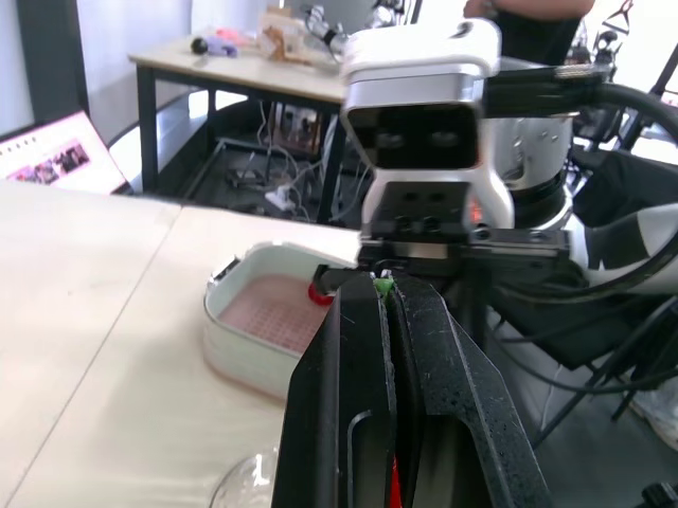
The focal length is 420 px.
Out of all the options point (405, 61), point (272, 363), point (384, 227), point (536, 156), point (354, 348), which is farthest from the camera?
point (272, 363)

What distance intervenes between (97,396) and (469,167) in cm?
34.4

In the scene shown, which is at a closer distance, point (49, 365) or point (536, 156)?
point (536, 156)

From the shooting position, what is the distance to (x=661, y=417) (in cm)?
127.5

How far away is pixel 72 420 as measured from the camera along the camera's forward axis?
0.32m

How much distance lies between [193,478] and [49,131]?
852mm

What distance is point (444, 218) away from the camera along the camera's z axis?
0.500 feet

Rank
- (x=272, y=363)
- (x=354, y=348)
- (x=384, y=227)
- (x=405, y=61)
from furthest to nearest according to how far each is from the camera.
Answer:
(x=272, y=363) > (x=384, y=227) > (x=405, y=61) > (x=354, y=348)

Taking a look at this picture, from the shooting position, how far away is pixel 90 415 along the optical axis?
326mm

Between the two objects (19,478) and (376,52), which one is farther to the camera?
(19,478)

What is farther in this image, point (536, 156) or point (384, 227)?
point (536, 156)

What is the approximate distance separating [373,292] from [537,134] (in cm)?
20.9

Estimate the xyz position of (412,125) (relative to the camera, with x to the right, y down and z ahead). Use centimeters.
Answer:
(2.3, -4.1, 13.4)

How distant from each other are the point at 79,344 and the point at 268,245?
0.655 ft

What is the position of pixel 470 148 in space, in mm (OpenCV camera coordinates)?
(44, -36, 141)

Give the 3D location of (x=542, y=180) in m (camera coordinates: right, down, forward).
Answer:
(0.128, -0.046, 0.262)

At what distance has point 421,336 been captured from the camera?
68mm

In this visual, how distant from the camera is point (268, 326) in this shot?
1.358 ft

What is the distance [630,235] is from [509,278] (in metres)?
0.21

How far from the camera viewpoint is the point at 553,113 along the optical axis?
130 millimetres

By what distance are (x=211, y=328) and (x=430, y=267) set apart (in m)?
0.24

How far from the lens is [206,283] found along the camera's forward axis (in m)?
0.48

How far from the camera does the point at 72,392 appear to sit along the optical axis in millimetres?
340
